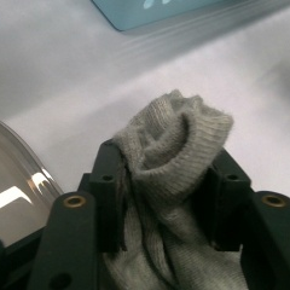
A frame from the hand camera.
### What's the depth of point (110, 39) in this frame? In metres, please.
0.147 m

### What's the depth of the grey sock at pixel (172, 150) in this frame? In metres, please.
0.083 m

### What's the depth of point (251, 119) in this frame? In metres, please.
0.168 m

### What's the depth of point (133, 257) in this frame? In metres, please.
0.085 m

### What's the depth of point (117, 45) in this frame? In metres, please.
0.147 m

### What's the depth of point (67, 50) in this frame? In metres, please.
0.132 m

